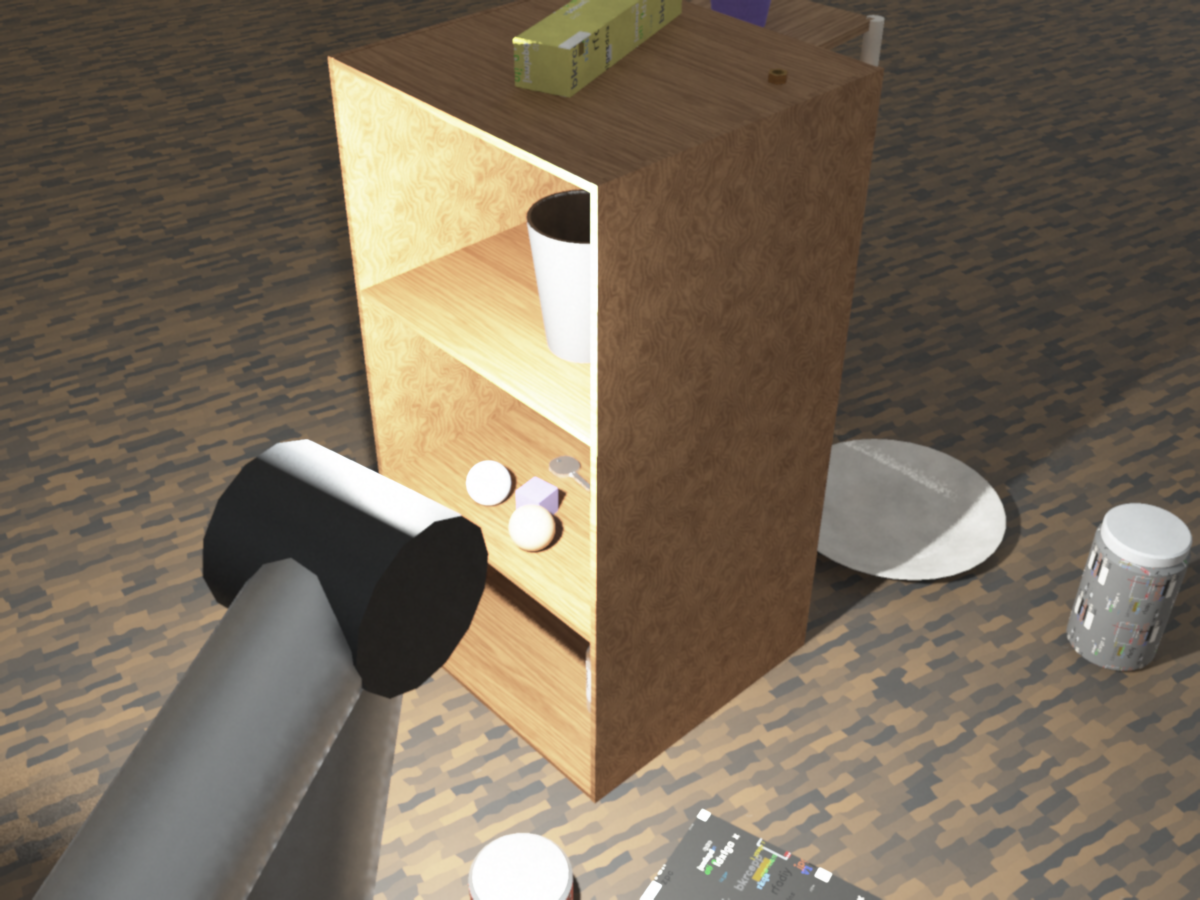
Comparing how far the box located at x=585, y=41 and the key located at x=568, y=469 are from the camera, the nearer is the box.
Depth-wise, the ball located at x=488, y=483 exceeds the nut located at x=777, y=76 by 22 cm.
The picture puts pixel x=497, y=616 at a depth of 135 cm.
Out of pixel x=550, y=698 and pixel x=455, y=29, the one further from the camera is pixel x=550, y=698.
